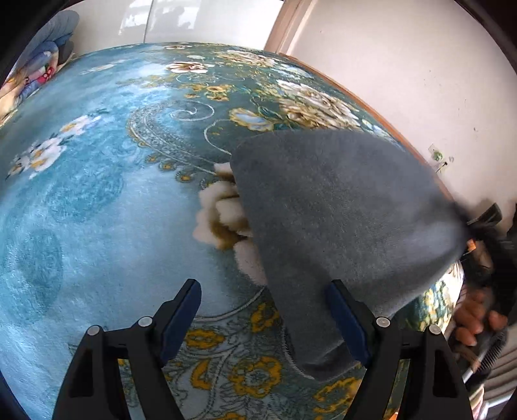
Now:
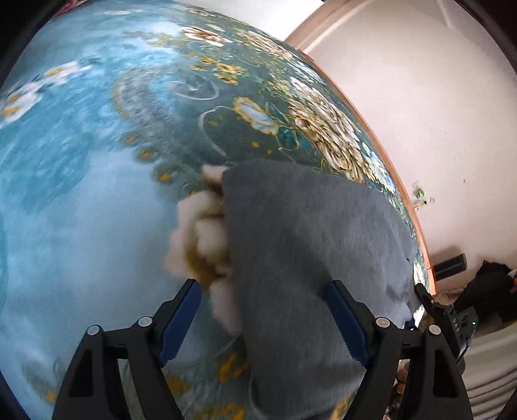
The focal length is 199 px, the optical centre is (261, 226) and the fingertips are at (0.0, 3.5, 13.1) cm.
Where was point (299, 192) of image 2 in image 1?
[296, 150]
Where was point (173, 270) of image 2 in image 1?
[202, 239]
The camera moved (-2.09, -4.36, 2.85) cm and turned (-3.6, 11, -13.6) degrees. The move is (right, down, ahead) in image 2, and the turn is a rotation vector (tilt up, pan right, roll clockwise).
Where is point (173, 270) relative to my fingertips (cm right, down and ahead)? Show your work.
Match in image 1: (202, 239)
Lens distortion: small
Without the rotation = (202, 239) rotated by (3.6, -11, 13.6) degrees = (158, 207)
Shift in y = 207 − 270 = -63 px
Pixels from centre = 207 − 226 = -19 px
Depth = (focal length × move down − pixels from centre × move ahead) ÷ shift = (199 × (-4.36) − (-19) × 2.85) ÷ (-63) = (-867.64 − (-54.15)) ÷ (-63) = -813.49 ÷ (-63) = 12.9 cm
Right of the camera ≈ -6.2 cm
Down from the camera ≈ 3.1 cm
Offset = (right, down, depth) − fingertips = (-6.2, 3.1, 12.9) − (0.0, 3.5, 13.1) = (-6.2, -0.4, -0.2) cm
Is that point where the fingertips would close? no
